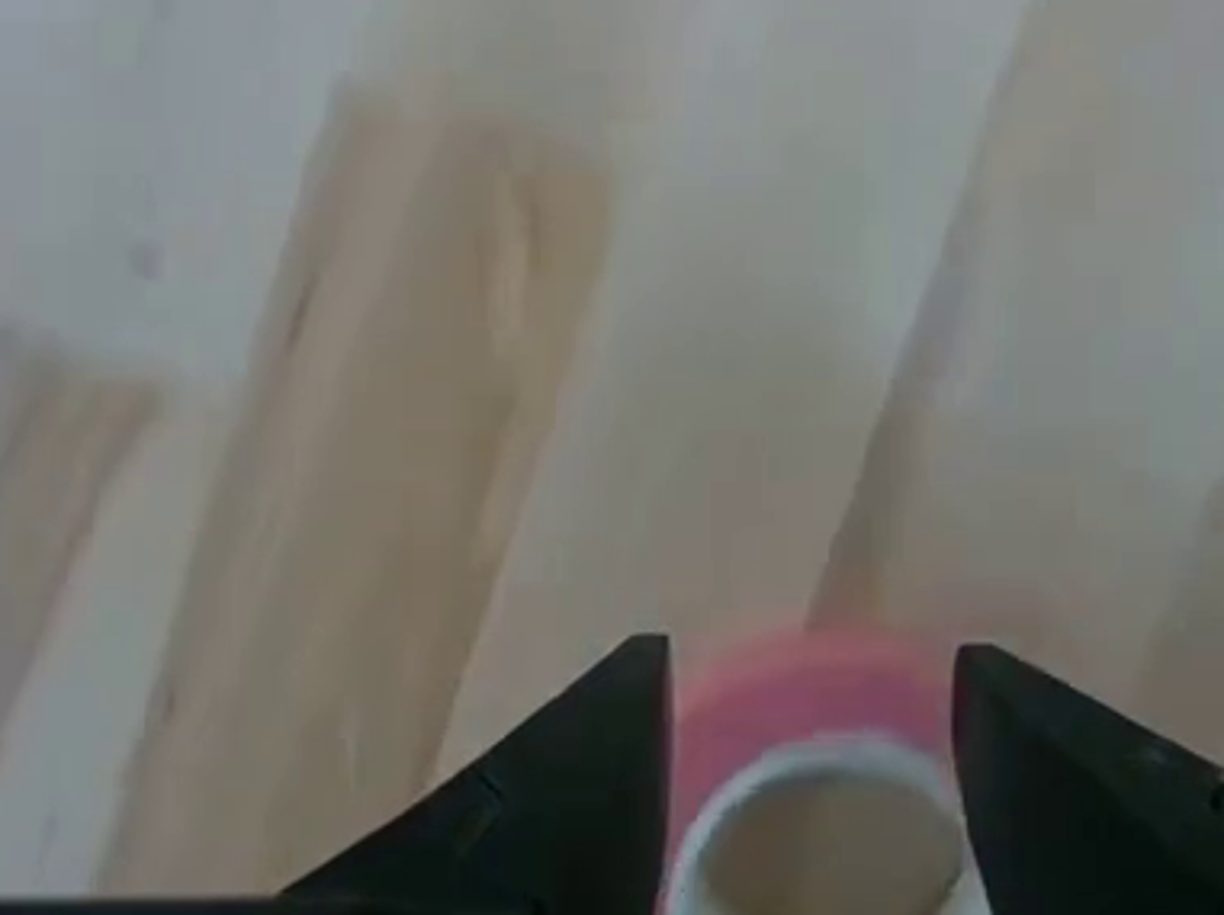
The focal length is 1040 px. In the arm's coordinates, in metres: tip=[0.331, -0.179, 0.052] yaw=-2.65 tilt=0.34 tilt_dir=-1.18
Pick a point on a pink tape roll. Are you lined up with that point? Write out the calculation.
Pink tape roll: at (820, 704)
Where the gripper would land: (781, 633)
Error right in the image ≈ 0.006 m
Error up in the image ≈ -0.011 m
Image right, in the arm's axes = (cos(yaw), sin(yaw)) = (cos(-2.65), sin(-2.65)) = (-0.882, -0.472)
Image up, in the arm's axes = (-sin(yaw), cos(yaw)) = (0.472, -0.882)
Move = error right × image right + error up × image up = 0.006 × (-0.882, -0.472) + (-0.011) × (0.472, -0.882) = (-0.010, 0.007) m
Goal = tip + move = (0.331, -0.179) + (-0.010, 0.007) = (0.321, -0.172) m
Length of the move = √((-0.010)² + 0.007²) = 0.012 m
Lined up (within 0.02 m)? 0.012 < 0.02, so yes
